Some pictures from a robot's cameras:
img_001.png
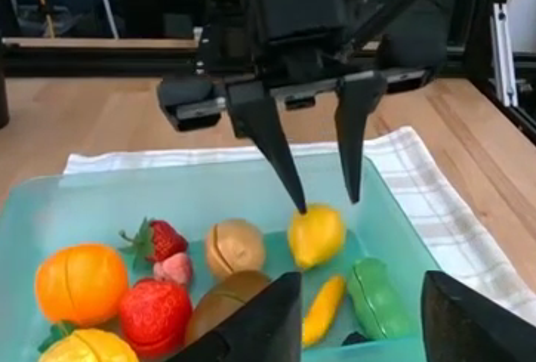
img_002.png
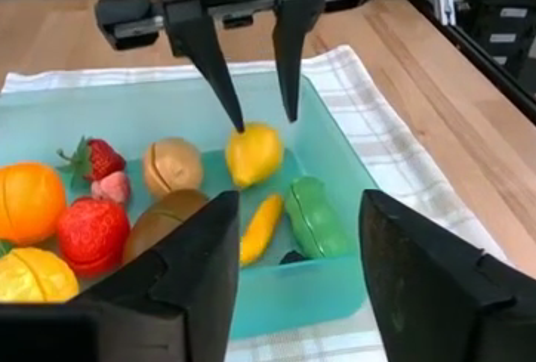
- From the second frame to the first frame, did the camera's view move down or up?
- up
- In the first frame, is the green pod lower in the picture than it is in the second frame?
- yes
